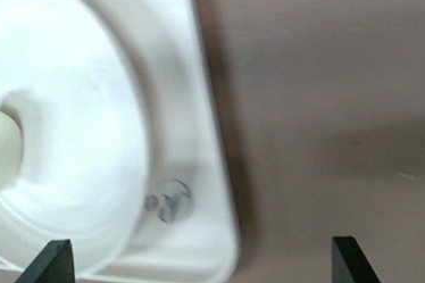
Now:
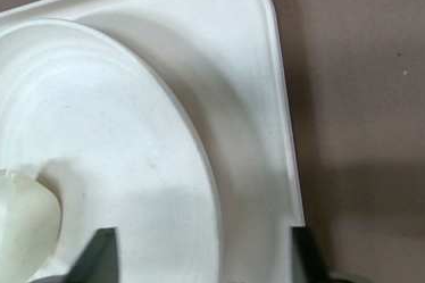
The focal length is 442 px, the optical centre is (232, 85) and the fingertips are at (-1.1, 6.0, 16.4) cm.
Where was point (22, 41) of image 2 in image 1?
out of view
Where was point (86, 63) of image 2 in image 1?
[33, 3]
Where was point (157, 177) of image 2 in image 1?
[98, 96]
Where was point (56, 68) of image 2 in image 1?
[7, 10]
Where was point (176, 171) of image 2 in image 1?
[114, 89]
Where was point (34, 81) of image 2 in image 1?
out of view
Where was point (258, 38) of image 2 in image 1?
out of view
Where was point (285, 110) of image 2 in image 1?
[198, 30]
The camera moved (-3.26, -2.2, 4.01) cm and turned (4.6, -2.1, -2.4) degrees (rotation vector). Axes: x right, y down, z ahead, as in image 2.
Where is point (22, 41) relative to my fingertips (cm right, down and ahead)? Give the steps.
In image 1: out of view, so can't triangulate
Depth by eye ≈ 24.2 cm
Right of the camera = (x - centre x) × depth / focal length = (22 - 232) × 24.2 / 442 = -11.5 cm
Down from the camera = (y - centre y) × depth / focal length = (41 - 85) × 24.2 / 442 = -2.4 cm
Offset = (right, down, depth) - fingertips = (-11.5, -2.4, 24.2) - (-1.1, 6.0, 16.4) = (-10.4, -8.4, 7.8) cm
Is that point where the fingertips would close? no
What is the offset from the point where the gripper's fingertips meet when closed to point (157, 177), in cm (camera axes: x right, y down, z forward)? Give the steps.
In image 1: (98, 96)
Lens distortion: small
Corrected for the turn = (98, 96) rotated by (-4.6, 2.1, 2.4) degrees = (114, 126)
Disparity in y = 126 - 177 = -51 px
Pixels from centre = 126 - 85 = 41 px
Depth = (focal length × move down - pixels from centre × move ahead) / disparity = (442 × (-2.2) - 41 × 4.01) / (-51) = (-972.4 - 164.41) / (-51) = -1136.81 / (-51) = 22.3 cm
Right of the camera = (x - centre x) × depth / focal length = (157 - 232) × 22.3 / 442 = -3.8 cm
Down from the camera = (y - centre y) × depth / focal length = (177 - 85) × 22.3 / 442 = 4.6 cm
Offset = (right, down, depth) - fingertips = (-3.8, 4.6, 22.3) - (-1.1, 6.0, 16.4) = (-2.7, -1.4, 5.9) cm
Is that point where the fingertips would close? no
